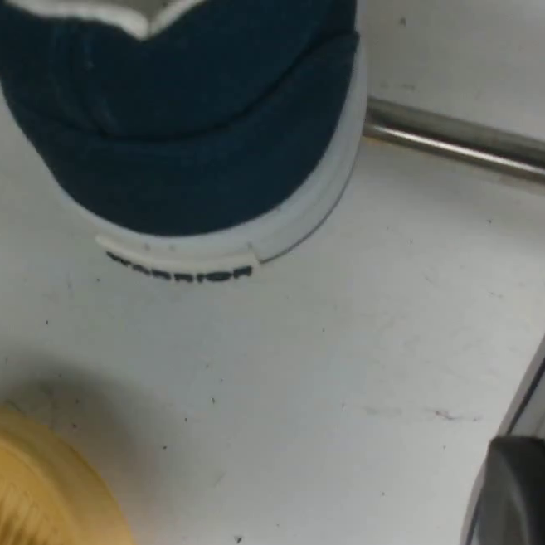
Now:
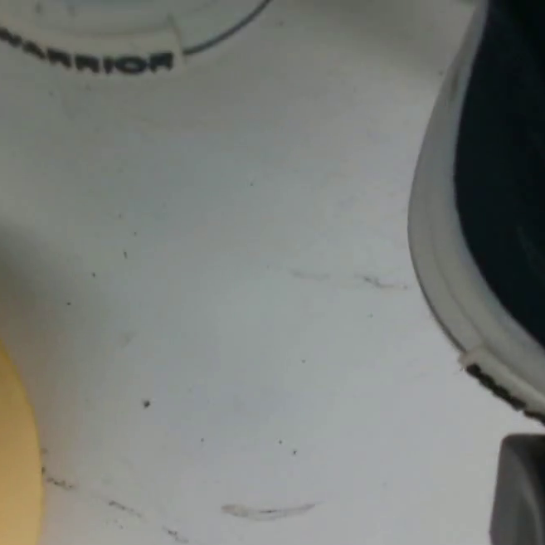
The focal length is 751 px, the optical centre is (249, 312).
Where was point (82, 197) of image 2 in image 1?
[173, 351]
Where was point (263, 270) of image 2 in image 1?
[339, 409]
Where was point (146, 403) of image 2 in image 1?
[238, 538]
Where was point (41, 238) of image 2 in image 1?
[138, 389]
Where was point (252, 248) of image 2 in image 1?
[327, 388]
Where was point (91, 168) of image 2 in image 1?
[180, 325]
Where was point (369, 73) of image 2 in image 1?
[423, 226]
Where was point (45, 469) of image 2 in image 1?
out of view
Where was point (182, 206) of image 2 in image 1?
[261, 353]
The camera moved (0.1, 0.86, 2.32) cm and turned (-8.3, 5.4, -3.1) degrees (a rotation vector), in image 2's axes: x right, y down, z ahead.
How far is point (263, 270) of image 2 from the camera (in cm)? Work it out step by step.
In image 1: (339, 409)
Lens distortion: small
With the camera's turn undone = (339, 409) rotated by (8.3, -5.4, 3.1) degrees = (265, 302)
Shift in y = 302 - 270 = 32 px
Pixels from centre = 302 - 312 = -10 px
Depth = (focal length * move down - pixels from centre * move ahead) / shift = (751 * 0.86 - (-10) * 2.32) / 32 = (645.86 - (-23.2)) / 32 = 669.06 / 32 = 20.9 cm
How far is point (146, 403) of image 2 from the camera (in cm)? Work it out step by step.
In image 1: (238, 538)
Lens distortion: small
With the camera's turn undone = (238, 538) rotated by (8.3, -5.4, 3.1) degrees = (159, 422)
Shift in y = 422 - 403 = 19 px
Pixels from centre = 422 - 312 = 110 px
Depth = (focal length * move down - pixels from centre * move ahead) / shift = (751 * 0.86 - 110 * 2.32) / 19 = (645.86 - 255.2) / 19 = 390.66 / 19 = 20.6 cm
